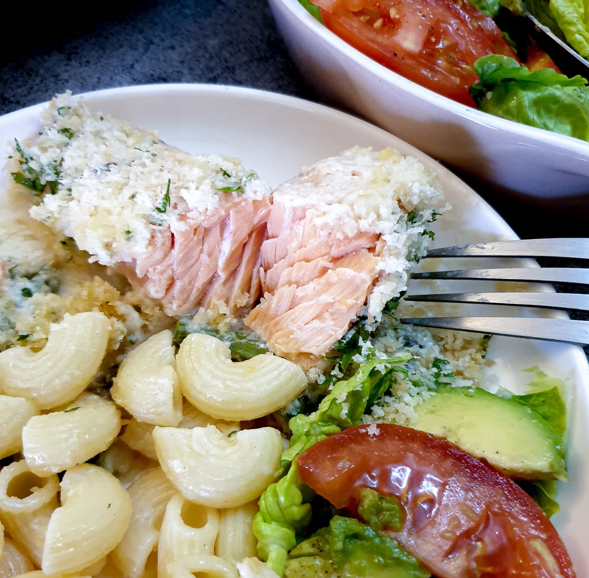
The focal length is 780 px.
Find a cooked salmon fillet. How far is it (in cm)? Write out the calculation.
Position in the image: (234, 226)
Edge pixels: (22, 176), (408, 267)
Apparent span = √((408 - 22)² + (267 - 176)²) = 397 px
True span ≈ 10.2 cm
Distance = focal length × true span / apparent span = 780 × 10.2 / 397 = 20.0 cm
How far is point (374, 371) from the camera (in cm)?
18.9
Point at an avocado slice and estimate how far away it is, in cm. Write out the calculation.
Position in the image: (495, 432)
Edge pixels: (423, 400), (565, 462)
Apparent span = √((565 - 423)² + (462 - 400)²) = 155 px
True span ≈ 3.6 cm
Distance = focal length × true span / apparent span = 780 × 3.6 / 155 = 18.1 cm
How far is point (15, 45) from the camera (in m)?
0.275
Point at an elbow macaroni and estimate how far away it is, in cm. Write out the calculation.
Position in the image: (235, 379)
Edge pixels: (177, 366), (298, 394)
Apparent span = √((298 - 177)² + (394 - 366)²) = 124 px
True span ≈ 3.0 cm
Distance = focal length × true span / apparent span = 780 × 3.0 / 124 = 18.9 cm
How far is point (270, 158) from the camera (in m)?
0.240
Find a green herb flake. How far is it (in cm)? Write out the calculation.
Position in the image: (164, 201)
Edge pixels: (156, 224), (171, 179)
Apparent span = √((171 - 156)² + (224 - 179)²) = 47 px
True span ≈ 1.2 cm
Distance = focal length × true span / apparent span = 780 × 1.2 / 47 = 19.9 cm
